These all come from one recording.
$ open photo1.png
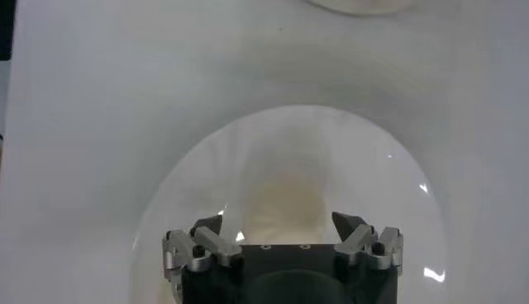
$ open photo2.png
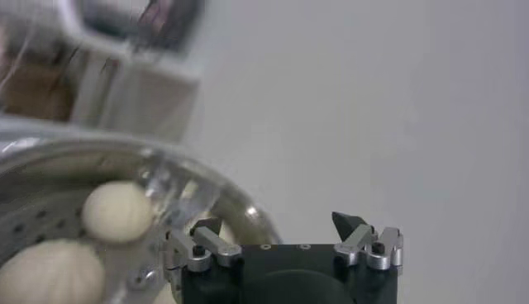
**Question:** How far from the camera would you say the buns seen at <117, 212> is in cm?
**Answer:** 30.3 cm

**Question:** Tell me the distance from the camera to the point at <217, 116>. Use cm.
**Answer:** 80.3 cm

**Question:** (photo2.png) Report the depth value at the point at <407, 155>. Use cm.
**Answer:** 44.8 cm

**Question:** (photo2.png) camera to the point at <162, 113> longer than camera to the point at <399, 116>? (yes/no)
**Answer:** yes

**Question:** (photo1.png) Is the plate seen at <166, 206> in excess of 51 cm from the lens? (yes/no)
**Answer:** no

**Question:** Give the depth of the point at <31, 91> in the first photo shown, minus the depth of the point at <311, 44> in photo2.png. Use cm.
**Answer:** -39.8 cm

